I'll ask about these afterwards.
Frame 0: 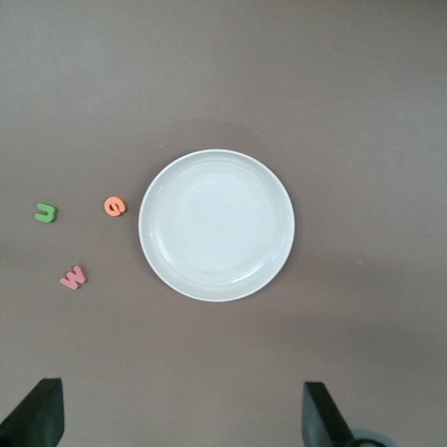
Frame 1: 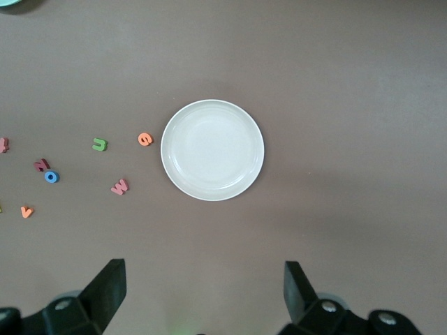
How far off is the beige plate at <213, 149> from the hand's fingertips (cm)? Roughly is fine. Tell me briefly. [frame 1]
The gap from the gripper tips to the beige plate at <213, 149> is around 39 cm.
